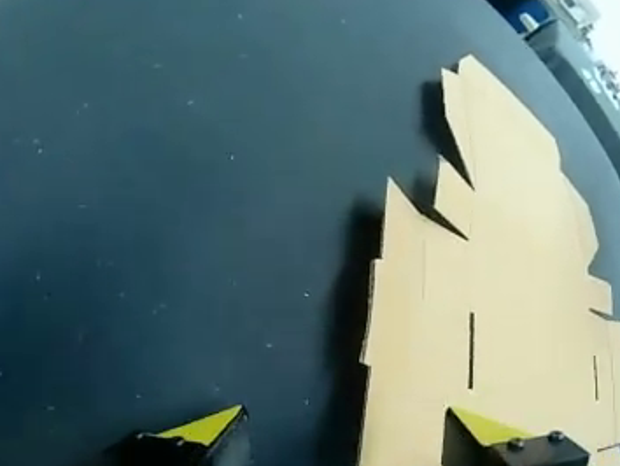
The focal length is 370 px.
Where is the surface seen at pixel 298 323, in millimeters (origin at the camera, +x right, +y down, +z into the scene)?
(-5, 38, 151)

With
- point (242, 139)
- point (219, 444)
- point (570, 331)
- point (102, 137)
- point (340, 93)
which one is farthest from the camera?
point (570, 331)

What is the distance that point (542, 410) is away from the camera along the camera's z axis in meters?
0.198

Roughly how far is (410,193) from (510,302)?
0.102 m

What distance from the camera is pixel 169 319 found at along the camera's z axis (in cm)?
12.9

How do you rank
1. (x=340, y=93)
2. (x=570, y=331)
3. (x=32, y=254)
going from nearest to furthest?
1. (x=32, y=254)
2. (x=340, y=93)
3. (x=570, y=331)

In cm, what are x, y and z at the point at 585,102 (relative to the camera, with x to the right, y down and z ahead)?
(84.2, -45.2, 87.3)

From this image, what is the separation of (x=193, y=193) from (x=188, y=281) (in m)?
0.039

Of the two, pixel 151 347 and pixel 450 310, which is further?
pixel 450 310

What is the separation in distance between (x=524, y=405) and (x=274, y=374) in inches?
6.74

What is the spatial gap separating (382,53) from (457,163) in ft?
0.358

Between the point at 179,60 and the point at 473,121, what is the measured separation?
9.35 inches

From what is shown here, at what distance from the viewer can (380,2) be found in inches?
12.55

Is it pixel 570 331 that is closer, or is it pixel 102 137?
pixel 102 137

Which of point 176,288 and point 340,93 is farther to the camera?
point 340,93

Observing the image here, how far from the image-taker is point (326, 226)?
0.582 feet

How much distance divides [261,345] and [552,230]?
29.3 cm

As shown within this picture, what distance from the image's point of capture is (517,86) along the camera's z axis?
41.2 centimetres

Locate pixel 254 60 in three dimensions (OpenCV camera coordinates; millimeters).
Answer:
(-34, -104, 203)

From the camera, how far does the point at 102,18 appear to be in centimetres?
16.9

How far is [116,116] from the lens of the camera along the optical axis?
15.1cm

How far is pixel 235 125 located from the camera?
0.584 feet

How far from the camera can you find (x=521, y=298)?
0.228 metres
